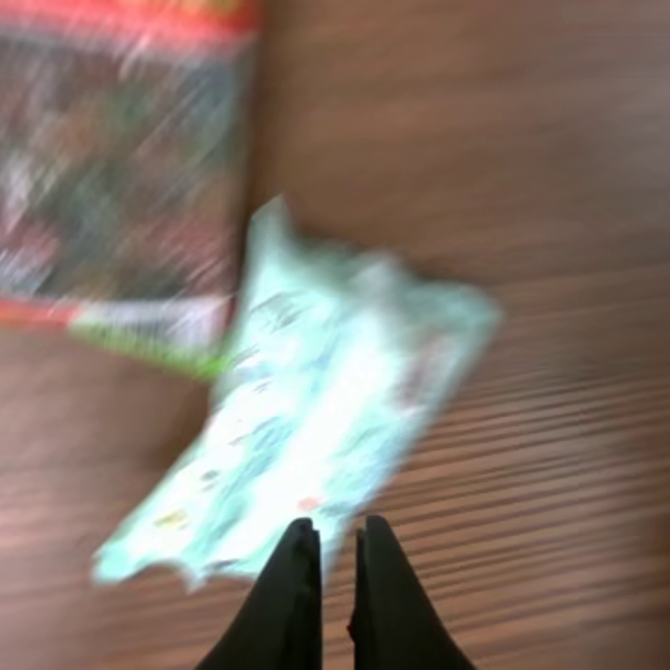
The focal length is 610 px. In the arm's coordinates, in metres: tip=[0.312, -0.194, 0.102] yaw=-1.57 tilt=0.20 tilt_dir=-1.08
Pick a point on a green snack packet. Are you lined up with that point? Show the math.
Green snack packet: pixel (360, 337)
Where the gripper would land: (280, 327)
Gap right in the picture ~ 0.026 m
Gap up in the picture ~ -0.003 m
Picture right, in the arm's axes = (cos(yaw), sin(yaw)) = (cos(-1.57), sin(-1.57)) = (0.001, -1.000)
Picture up, in the arm's axes = (-sin(yaw), cos(yaw)) = (1.000, 0.001)
Move = gap right * picture right + gap up * picture up = 0.026 * (0.001, -1.000) + (-0.003) * (1.000, 0.001) = (-0.003, -0.026) m
Target = tip + move = (0.312, -0.194) + (-0.003, -0.026) = (0.309, -0.220) m
Length of the move = sqrt((-0.003)**2 + (-0.026)**2) = 0.026 m
Lined up (within 0.02 m)? 0.026 >= 0.02, so no
